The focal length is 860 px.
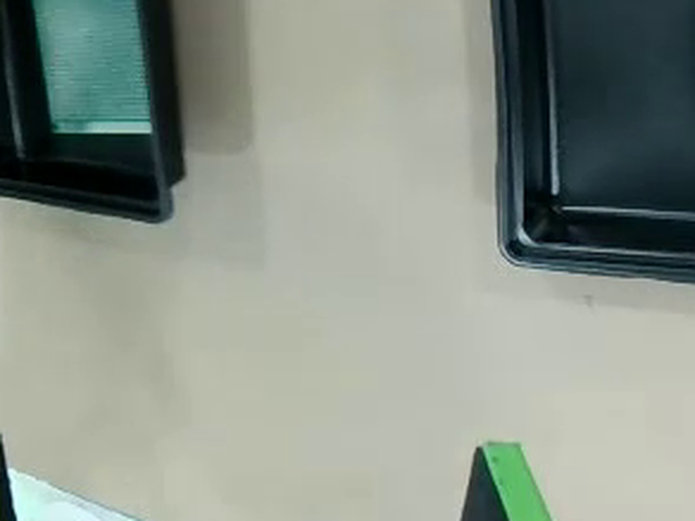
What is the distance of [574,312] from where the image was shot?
33.3cm

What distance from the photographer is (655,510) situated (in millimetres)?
342

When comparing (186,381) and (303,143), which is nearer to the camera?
(303,143)

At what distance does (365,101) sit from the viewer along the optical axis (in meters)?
0.34

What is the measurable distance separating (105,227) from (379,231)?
0.16 m

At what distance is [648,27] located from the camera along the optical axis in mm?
283

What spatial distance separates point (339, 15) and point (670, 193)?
0.15m

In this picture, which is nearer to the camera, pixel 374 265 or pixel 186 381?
pixel 374 265

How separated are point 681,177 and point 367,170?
0.13 meters

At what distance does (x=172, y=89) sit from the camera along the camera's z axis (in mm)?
366

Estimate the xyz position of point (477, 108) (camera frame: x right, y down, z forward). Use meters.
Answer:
(0.051, -0.058, 0.325)

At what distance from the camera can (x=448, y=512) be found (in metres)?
0.39

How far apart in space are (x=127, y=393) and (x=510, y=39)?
0.31m

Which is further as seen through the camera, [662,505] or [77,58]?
[77,58]

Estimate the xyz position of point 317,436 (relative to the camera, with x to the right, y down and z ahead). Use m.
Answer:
(-0.014, 0.087, 0.417)

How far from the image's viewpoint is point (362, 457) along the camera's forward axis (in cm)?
40.7

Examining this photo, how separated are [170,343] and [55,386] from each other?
0.11m

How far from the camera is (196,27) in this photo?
37.2 centimetres

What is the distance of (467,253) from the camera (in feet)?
1.14

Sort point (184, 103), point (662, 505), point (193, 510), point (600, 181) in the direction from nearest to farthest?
1. point (600, 181)
2. point (662, 505)
3. point (184, 103)
4. point (193, 510)

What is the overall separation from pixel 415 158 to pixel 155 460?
251 mm

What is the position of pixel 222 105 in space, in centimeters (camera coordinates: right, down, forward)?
(-5.6, -7.0, 37.9)

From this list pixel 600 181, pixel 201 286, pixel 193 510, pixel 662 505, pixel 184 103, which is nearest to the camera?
pixel 600 181
